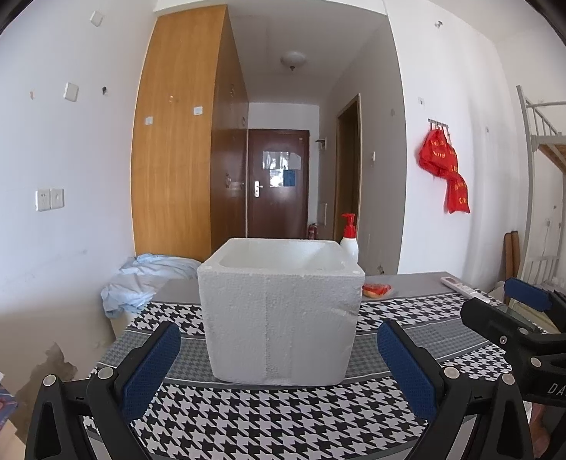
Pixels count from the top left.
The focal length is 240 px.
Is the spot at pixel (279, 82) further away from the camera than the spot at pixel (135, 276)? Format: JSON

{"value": true}

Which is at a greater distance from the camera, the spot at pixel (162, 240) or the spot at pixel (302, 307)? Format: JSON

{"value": "spot at pixel (162, 240)"}

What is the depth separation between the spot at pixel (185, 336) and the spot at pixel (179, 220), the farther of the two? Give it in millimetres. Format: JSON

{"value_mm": 1092}

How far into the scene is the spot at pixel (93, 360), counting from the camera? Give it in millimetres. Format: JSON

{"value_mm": 815}

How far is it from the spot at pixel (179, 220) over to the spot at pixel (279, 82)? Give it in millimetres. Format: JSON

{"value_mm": 2570}

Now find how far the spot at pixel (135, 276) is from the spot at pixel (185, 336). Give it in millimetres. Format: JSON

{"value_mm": 1087}

